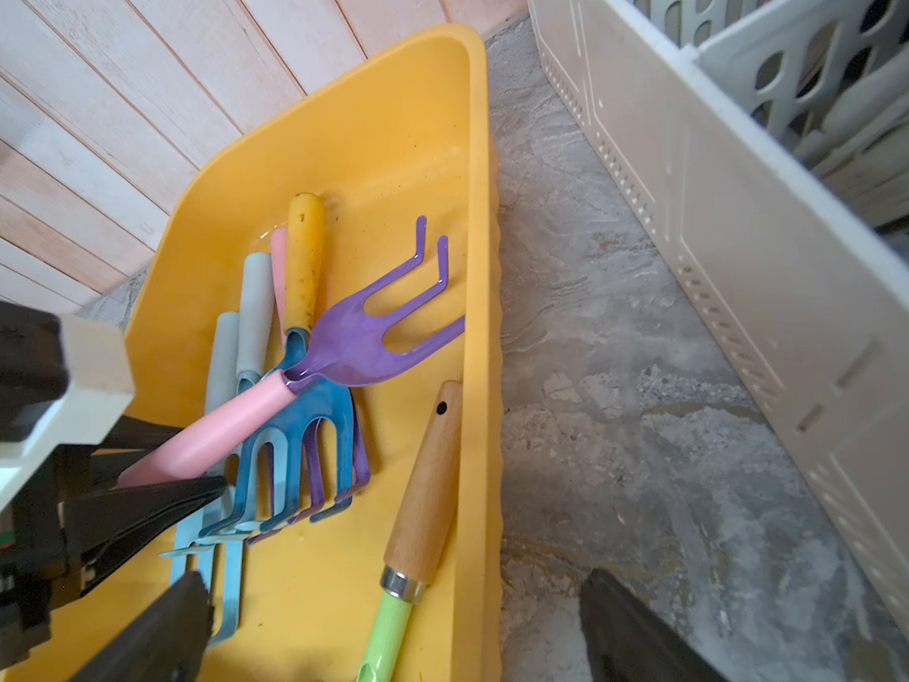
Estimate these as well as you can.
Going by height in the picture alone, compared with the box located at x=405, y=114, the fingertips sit lower.
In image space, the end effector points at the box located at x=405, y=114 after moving up.
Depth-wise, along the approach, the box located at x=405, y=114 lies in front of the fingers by 24 cm.
